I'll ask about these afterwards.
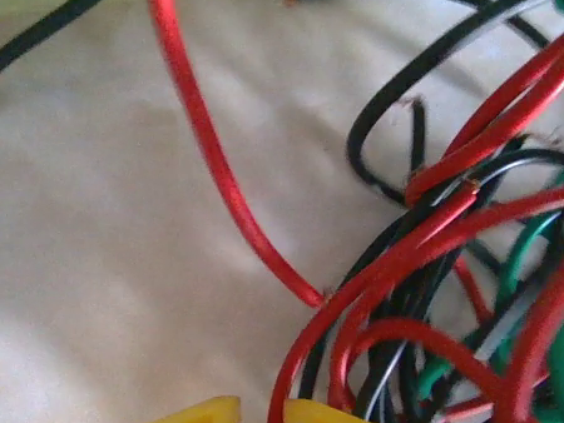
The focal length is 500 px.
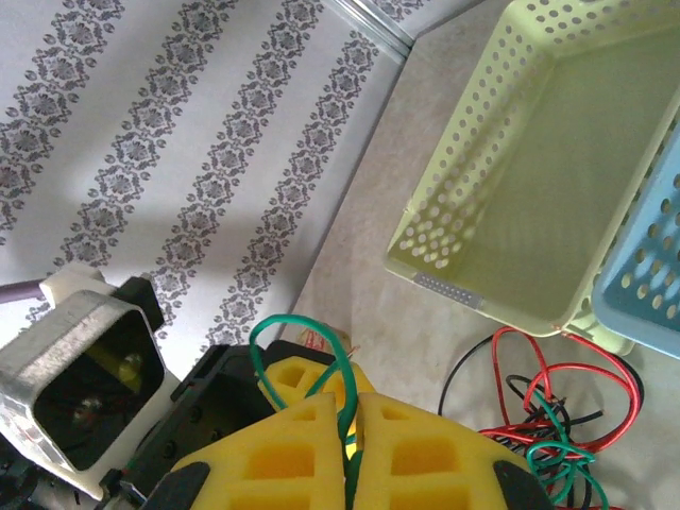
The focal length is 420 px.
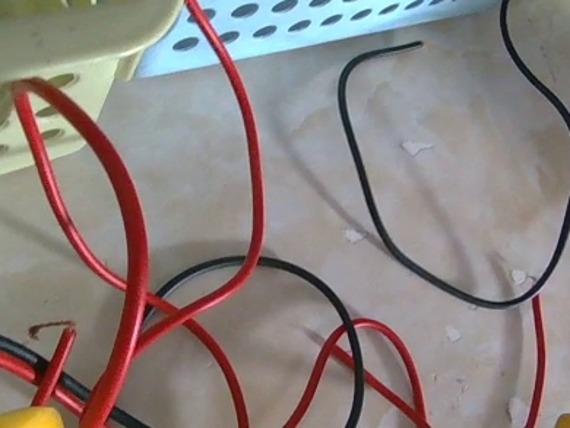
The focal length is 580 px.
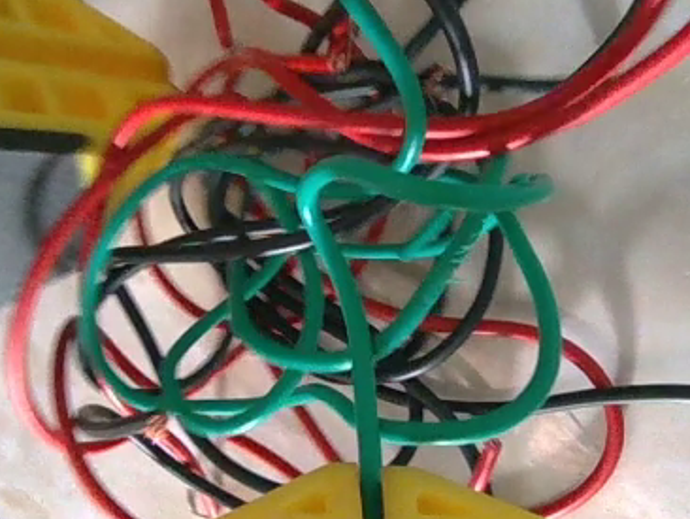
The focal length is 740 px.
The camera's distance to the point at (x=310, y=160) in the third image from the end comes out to 79.7 cm.
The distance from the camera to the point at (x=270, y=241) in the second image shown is 78.5 cm.
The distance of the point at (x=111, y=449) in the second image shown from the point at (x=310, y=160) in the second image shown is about 69.2 cm.
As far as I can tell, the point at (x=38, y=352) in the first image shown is 9.3 cm from the camera.
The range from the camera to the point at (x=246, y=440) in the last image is 19.2 cm.
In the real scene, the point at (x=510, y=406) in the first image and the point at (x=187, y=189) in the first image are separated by 7.2 cm, point to point.
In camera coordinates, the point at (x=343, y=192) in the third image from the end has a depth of 83.4 cm.
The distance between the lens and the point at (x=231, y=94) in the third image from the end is 71.8 cm.
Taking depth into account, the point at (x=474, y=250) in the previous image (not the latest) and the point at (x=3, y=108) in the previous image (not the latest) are 18.3 cm apart.
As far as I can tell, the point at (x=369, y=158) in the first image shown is 12.0 cm from the camera.
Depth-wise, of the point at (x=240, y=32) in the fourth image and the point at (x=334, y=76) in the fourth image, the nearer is the point at (x=334, y=76) in the fourth image.
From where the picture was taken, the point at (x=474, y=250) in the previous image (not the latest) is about 23.8 cm away.
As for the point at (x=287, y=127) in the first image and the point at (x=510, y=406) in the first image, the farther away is the point at (x=287, y=127) in the first image.
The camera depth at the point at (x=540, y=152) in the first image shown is 11.3 cm.
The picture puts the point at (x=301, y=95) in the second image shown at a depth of 77.1 cm.
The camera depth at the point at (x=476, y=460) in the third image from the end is 6.4 cm.
